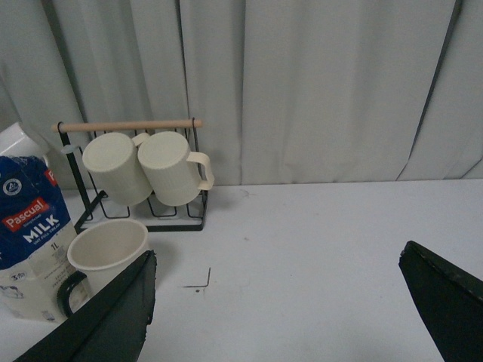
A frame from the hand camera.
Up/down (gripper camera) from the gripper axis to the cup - down
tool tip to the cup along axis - 9.4 in
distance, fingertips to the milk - 12.3 in
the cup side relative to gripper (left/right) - left
